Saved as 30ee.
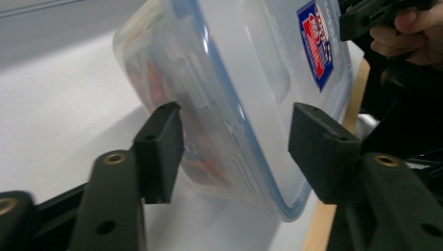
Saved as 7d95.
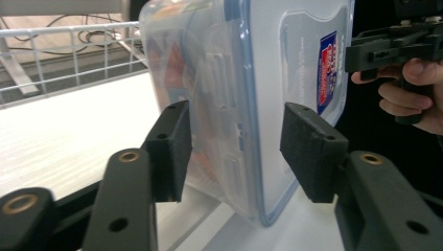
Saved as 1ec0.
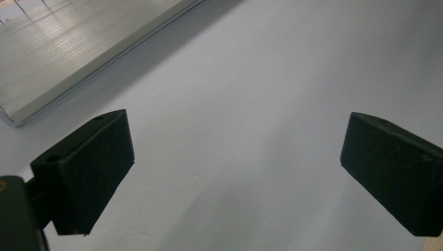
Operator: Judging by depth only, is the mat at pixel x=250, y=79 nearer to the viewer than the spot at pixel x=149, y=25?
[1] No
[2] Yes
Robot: 2
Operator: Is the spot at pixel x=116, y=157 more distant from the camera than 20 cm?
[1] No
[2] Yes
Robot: 1
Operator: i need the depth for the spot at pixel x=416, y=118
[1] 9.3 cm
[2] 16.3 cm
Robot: 2
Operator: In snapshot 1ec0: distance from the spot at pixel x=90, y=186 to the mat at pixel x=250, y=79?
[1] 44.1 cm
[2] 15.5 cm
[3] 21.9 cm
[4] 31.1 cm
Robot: 2
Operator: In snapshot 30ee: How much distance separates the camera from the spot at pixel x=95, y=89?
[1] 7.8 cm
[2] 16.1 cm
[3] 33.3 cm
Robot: 2
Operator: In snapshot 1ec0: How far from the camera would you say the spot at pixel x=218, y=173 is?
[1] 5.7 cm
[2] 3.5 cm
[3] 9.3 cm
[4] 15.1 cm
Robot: 4
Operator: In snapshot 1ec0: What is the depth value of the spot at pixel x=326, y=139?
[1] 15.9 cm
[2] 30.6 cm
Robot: 1
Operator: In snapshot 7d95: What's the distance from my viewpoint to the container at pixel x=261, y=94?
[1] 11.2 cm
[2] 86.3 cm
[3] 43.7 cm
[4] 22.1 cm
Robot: 1
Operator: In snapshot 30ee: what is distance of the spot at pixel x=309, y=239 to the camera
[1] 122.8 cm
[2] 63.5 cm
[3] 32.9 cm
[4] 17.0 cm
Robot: 4
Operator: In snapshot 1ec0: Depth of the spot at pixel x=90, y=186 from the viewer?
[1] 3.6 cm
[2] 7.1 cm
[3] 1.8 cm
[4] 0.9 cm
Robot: 2
